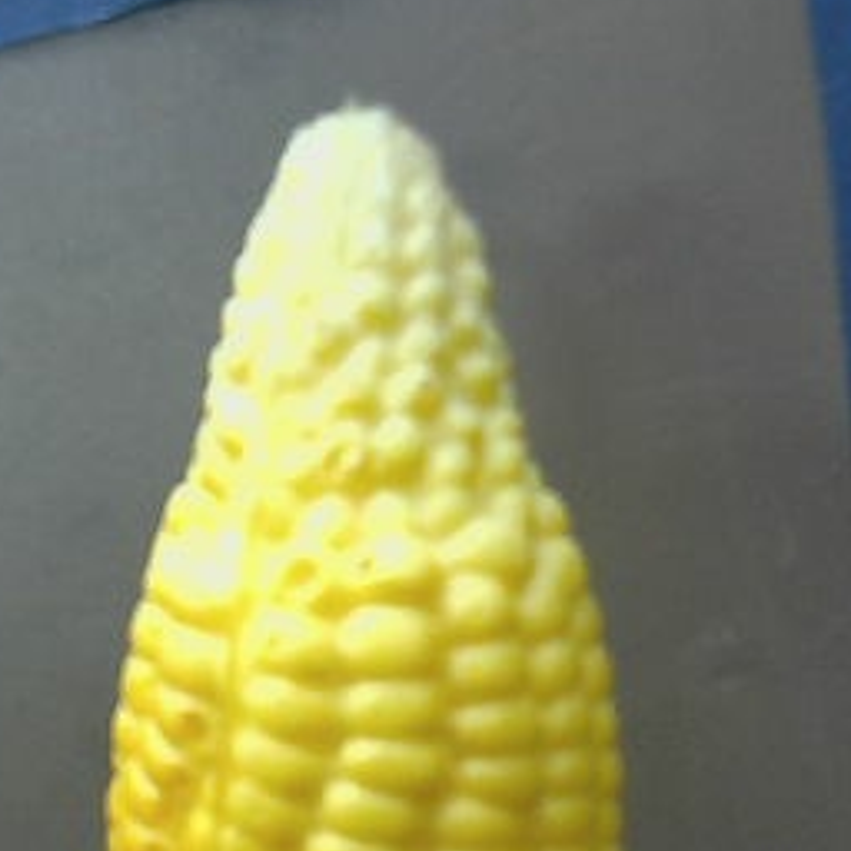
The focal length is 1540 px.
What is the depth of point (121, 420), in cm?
17.9
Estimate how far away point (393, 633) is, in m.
0.111
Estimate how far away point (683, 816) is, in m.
0.171
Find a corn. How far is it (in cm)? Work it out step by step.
Location: (367, 796)
Endpoints: (114, 772), (619, 772)
Size in pixels = 619 - 114 = 505 px
True size: about 4.0 cm
Depth = focal length * true size / size in pixels = 1540 * 4.0 / 505 = 12.2 cm
